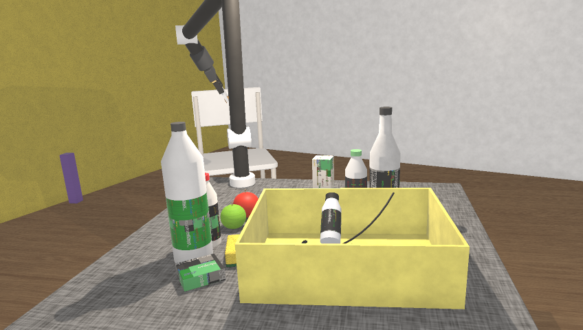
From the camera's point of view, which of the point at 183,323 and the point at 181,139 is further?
the point at 181,139

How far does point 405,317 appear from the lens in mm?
702

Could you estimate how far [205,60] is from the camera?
156.5cm

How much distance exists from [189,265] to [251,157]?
1.60 metres

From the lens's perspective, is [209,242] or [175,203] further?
[209,242]

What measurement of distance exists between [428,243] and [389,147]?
0.798 ft

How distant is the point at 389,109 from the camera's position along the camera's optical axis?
99.6 centimetres

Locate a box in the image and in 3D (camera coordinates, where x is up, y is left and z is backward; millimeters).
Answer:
[200, 271], at (-214, 183, -824)

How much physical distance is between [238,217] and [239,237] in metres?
0.30

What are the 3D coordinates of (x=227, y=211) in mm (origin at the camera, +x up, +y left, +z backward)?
(-119, 165, -1056)

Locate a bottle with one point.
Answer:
(186, 196)

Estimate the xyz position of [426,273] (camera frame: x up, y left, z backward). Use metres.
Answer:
(-0.186, -0.232, -0.705)

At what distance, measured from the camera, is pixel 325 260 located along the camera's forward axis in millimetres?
719

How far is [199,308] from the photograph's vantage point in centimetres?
75.2

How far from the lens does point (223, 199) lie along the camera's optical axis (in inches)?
51.18

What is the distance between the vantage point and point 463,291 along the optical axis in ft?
2.32

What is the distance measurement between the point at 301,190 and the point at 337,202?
5.03 inches

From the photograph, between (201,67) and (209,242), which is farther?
(201,67)

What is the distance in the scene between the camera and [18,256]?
2337 millimetres
